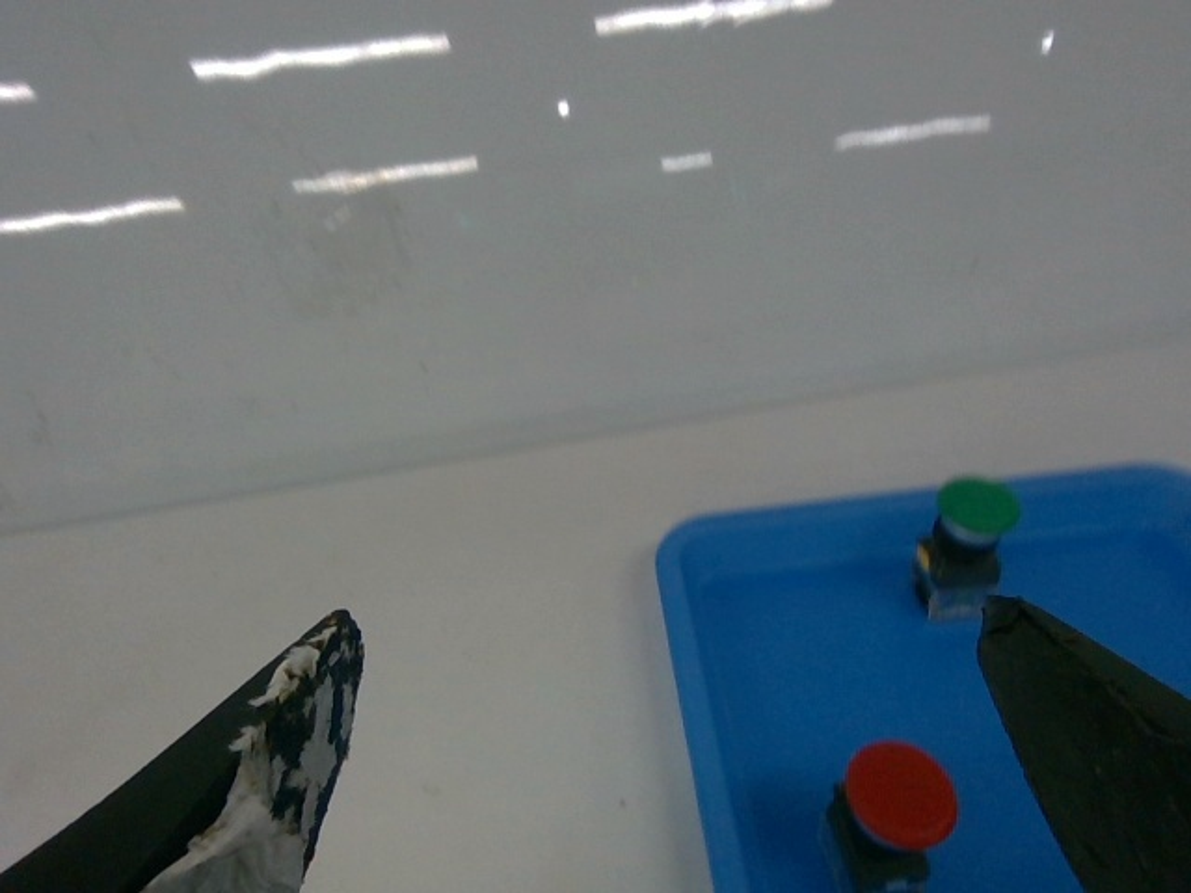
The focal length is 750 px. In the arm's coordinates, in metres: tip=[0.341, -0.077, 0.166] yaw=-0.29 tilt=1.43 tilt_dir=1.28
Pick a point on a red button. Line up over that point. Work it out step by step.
Red button: pixel (901, 797)
Spot straight below the gripper: below the image
Error right in the image ≈ 0.081 m
Error up in the image ≈ 0.065 m
Image right, in the arm's axes = (cos(yaw), sin(yaw)) = (cos(-0.29), sin(-0.29)) = (0.958, -0.286)
Image up, in the arm's axes = (-sin(yaw), cos(yaw)) = (0.286, 0.958)
Move = error right × image right + error up × image up = 0.081 × (0.958, -0.286) + 0.065 × (0.286, 0.958) = (0.096, 0.039) m
New position = tip + move = (0.341, -0.077) + (0.096, 0.039) = (0.437, -0.038) m
Length of the move = √(0.096² + 0.039²) = 0.104 m
Lined up before the move (within 0.02 m)? 0.104 ≥ 0.02, so no
